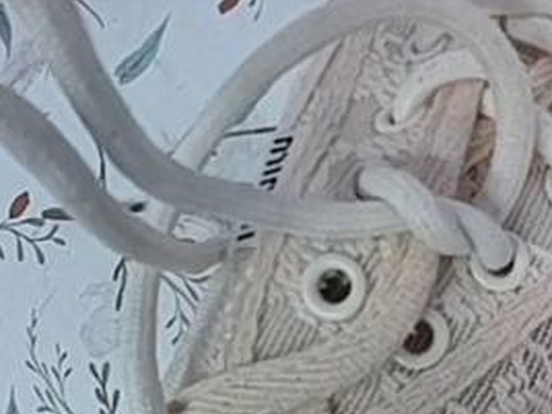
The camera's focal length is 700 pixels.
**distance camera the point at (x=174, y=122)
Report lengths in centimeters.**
around 20.8 cm

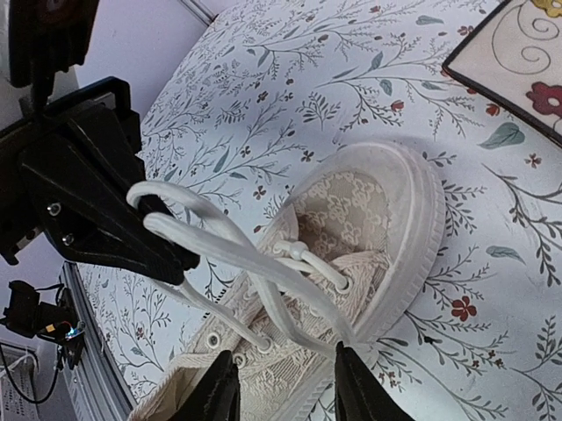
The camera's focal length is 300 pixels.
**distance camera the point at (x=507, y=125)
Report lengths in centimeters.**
around 15.7 cm

